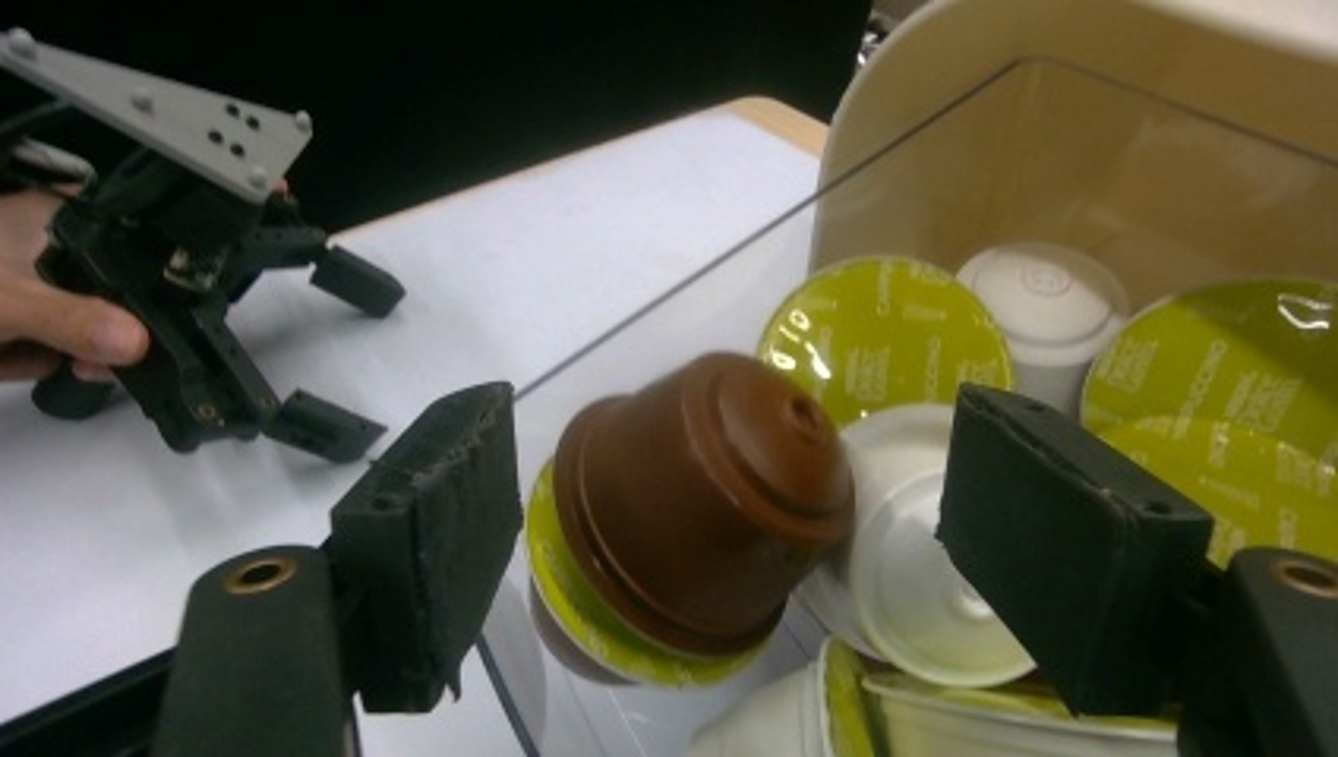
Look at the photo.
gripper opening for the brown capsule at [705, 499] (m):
0.045
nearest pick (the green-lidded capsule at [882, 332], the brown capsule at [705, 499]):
brown capsule
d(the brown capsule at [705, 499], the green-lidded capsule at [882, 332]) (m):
0.063
